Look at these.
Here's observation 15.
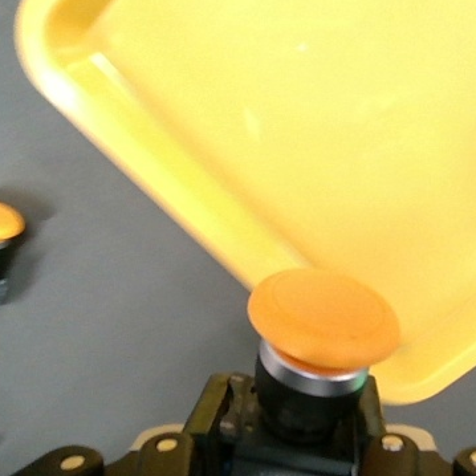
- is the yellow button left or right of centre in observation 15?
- Right.
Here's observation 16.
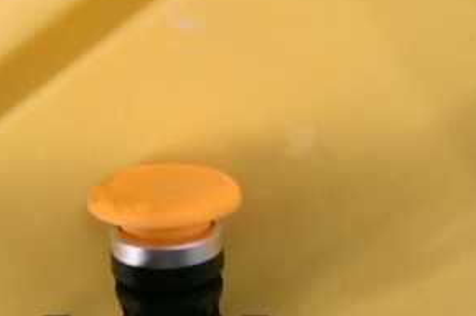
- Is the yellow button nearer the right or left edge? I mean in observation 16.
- Left.
